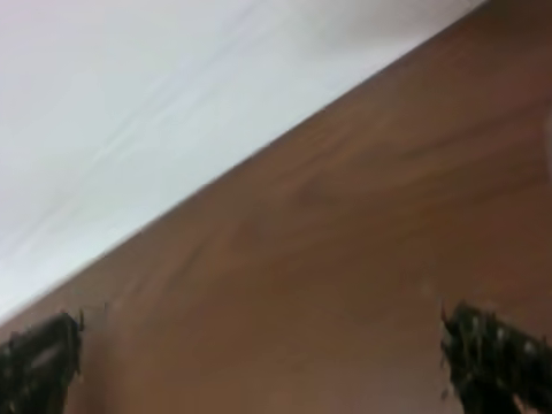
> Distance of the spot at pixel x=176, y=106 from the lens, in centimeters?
34.3 centimeters.
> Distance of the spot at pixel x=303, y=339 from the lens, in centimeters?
36.8 centimeters.
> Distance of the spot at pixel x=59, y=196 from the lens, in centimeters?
42.2 centimeters.
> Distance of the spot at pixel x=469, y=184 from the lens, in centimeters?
30.6 centimeters.
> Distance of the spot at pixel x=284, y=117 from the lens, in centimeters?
40.4 centimeters.
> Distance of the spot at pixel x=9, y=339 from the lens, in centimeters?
76.1 centimeters.
